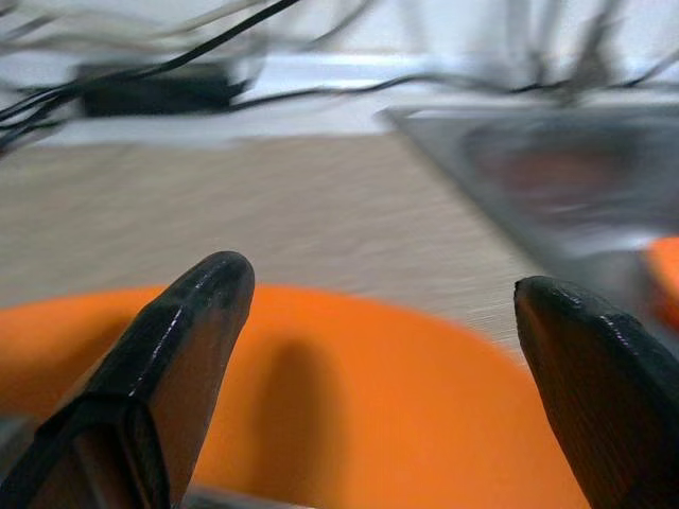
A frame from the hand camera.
The spot at pixel [549, 35] — depth? Answer in centimetres.
=> It's 53.0 centimeters away.
The spot at pixel [162, 329] — depth? Answer in centimetres.
=> It's 6.7 centimeters away.
The spot at pixel [570, 464] — depth? Answer in centimetres.
=> It's 7.8 centimeters away.
The spot at pixel [232, 286] — depth? Answer in centimetres.
=> It's 9.1 centimeters away.
The spot at pixel [183, 475] — depth? Answer in centimetres.
=> It's 7.0 centimeters away.
